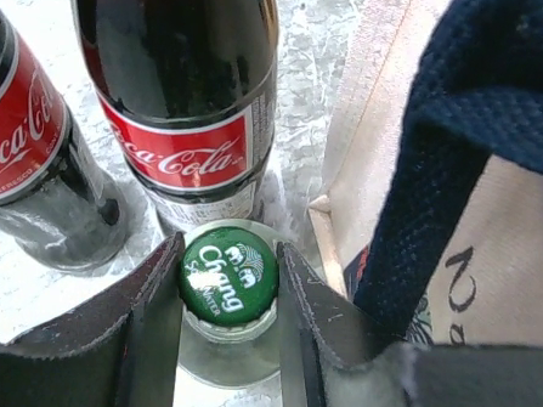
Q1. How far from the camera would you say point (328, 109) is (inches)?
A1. I'd say 13.5 inches.

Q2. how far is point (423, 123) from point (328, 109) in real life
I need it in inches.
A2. About 11.1 inches.

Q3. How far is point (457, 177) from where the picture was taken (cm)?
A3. Approximately 7.4 centimeters.

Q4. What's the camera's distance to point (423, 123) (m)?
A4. The camera is 0.067 meters from point (423, 123).

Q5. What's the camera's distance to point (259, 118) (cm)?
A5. Roughly 15.8 centimeters.

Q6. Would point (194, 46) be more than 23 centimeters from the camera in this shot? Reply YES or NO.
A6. NO

